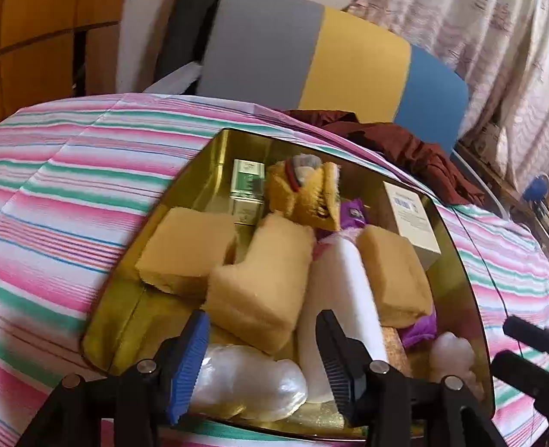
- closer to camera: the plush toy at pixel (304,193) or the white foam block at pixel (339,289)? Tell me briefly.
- the white foam block
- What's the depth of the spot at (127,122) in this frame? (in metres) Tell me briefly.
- 0.352 m.
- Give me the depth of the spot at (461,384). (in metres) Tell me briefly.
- Close to 0.058 m.
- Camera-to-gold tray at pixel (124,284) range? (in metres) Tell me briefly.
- 0.138 m from the camera.
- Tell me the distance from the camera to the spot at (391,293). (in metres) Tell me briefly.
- Looks like 0.148 m.
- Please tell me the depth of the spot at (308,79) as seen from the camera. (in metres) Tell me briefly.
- Maybe 0.843 m.
